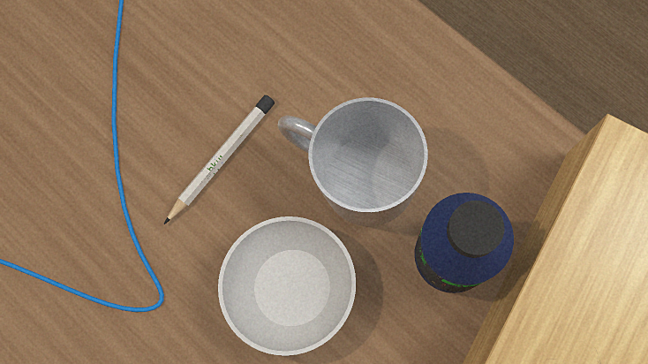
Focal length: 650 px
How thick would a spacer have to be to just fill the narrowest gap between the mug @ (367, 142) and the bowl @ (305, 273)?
About 1.3 centimetres
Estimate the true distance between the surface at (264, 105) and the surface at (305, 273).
About 12.8 centimetres
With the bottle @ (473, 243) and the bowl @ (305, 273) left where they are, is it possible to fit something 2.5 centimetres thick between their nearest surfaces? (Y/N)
Y
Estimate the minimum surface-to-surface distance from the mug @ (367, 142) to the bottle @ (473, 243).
About 1.6 centimetres
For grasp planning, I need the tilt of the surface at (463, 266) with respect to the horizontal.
About 58°
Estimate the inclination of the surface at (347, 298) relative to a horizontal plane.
About 63°
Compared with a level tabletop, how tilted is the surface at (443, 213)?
About 58°
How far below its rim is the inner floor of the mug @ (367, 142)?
About 6.6 centimetres
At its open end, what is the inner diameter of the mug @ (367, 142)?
About 7.0 centimetres
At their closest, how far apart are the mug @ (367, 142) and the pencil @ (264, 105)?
About 3.5 centimetres
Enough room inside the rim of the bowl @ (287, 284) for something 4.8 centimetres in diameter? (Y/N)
Y
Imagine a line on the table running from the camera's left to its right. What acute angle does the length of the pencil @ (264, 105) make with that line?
About 52°
